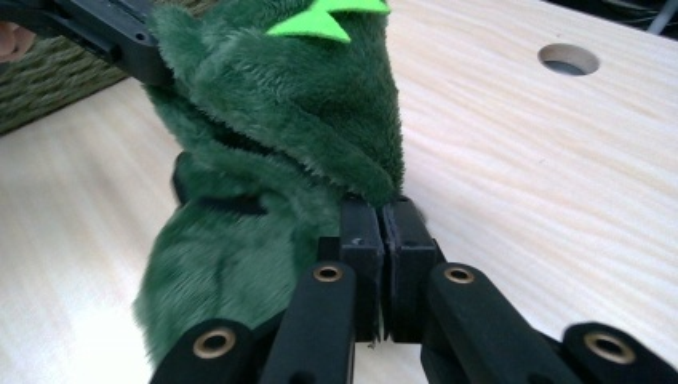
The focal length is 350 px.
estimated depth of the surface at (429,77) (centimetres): 30
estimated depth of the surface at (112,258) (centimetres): 22
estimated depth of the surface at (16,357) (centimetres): 19
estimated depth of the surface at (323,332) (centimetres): 5
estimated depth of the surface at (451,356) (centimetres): 6
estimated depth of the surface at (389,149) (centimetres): 11
